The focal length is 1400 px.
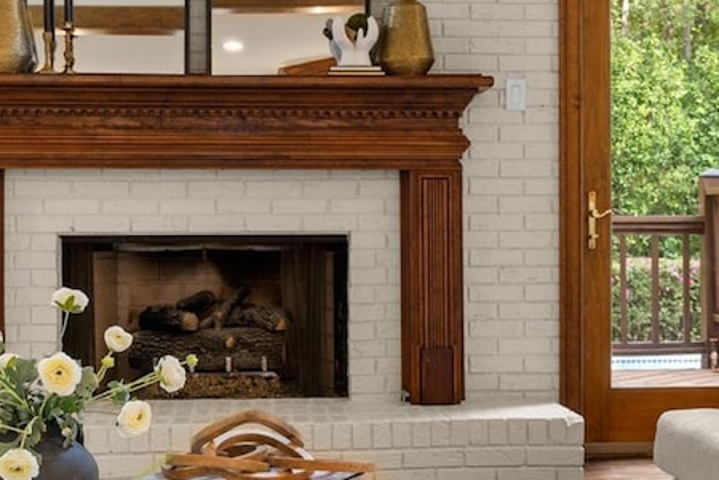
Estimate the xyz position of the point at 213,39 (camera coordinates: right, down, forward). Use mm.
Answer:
(-507, -696, 4872)

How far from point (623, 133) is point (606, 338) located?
768 millimetres

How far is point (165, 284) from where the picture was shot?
508 cm

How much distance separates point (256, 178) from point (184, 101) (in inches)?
15.5

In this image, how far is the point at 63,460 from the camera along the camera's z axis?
220 cm

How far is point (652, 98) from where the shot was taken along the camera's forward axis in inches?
205

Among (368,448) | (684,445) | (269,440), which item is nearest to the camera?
(269,440)

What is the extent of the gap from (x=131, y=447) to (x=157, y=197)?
0.91m

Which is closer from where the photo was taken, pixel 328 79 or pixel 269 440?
pixel 269 440

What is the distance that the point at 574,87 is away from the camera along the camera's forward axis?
5022 mm

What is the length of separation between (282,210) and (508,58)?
980 millimetres

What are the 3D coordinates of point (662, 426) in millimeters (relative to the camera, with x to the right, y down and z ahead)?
(668, 411, 3063)

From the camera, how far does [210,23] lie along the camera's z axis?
192 inches

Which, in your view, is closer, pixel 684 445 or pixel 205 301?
pixel 684 445

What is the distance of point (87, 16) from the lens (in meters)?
4.88

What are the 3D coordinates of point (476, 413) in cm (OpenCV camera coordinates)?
(40, 59, 471)

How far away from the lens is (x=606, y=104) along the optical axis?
5178mm

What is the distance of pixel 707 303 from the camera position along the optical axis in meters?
5.27

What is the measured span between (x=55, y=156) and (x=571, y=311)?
189 centimetres

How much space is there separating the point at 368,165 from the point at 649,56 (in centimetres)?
120

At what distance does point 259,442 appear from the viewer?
2275mm

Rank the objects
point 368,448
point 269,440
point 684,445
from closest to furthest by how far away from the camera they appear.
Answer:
1. point 269,440
2. point 684,445
3. point 368,448
